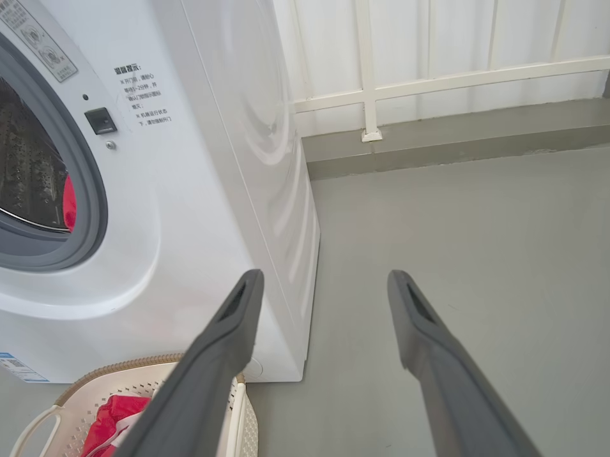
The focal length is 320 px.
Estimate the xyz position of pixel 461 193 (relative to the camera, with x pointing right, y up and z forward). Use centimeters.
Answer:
(50.0, 11.3, 99.2)

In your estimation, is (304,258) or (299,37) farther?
(299,37)

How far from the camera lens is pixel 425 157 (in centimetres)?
114.9

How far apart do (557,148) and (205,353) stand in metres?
1.386

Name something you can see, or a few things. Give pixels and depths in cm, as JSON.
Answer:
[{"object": "floor", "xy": [514, 254], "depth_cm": 72.6}]

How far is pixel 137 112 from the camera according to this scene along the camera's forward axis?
286 millimetres

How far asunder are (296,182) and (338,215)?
0.378 meters

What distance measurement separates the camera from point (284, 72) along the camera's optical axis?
0.681m

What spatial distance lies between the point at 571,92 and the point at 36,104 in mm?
1673

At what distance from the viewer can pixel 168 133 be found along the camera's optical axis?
0.295m

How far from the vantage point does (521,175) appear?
1003 millimetres

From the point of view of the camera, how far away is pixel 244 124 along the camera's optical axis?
1.314 ft

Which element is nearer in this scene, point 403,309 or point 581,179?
point 403,309

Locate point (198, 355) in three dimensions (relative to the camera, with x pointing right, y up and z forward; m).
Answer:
(-0.026, -0.031, 0.074)

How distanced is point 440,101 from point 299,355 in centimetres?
122.2

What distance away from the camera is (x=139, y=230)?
389mm

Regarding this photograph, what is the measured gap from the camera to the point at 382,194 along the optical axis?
1.075 m

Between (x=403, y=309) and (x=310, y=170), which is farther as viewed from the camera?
(x=310, y=170)
